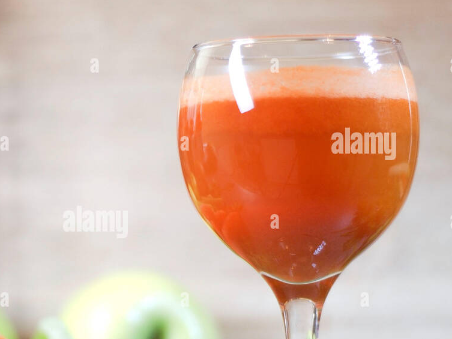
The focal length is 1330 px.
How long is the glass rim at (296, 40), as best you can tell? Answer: My estimate is 7.1 centimetres.
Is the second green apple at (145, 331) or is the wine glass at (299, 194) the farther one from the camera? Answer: The second green apple, it's more distant.
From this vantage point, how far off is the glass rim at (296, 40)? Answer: It's 45.4 centimetres away.
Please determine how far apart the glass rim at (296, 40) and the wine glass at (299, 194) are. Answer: Best guess: 5.3 centimetres.
